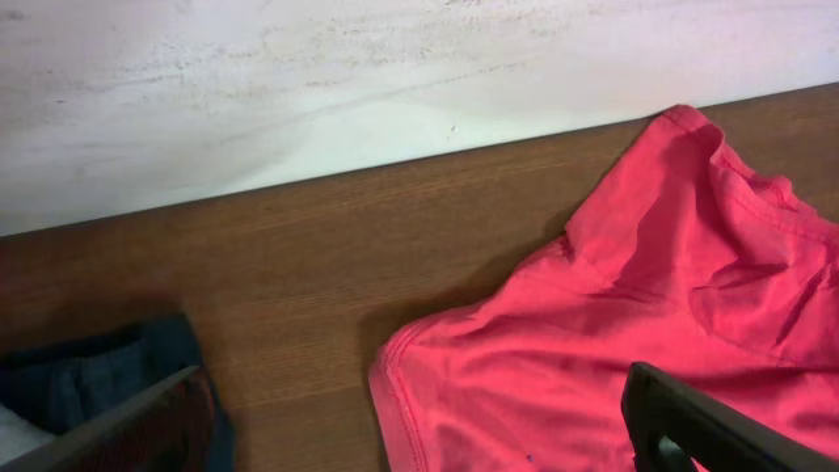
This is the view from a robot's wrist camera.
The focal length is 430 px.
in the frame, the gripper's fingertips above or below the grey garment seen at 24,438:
above
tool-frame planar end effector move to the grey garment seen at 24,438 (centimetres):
19 left, 11 down
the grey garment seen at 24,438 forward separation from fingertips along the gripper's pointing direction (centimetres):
7
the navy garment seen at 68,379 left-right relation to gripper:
left
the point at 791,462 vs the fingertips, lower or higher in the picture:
lower
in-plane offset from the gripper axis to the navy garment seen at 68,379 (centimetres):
19 left, 9 down
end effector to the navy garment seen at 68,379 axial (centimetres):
10
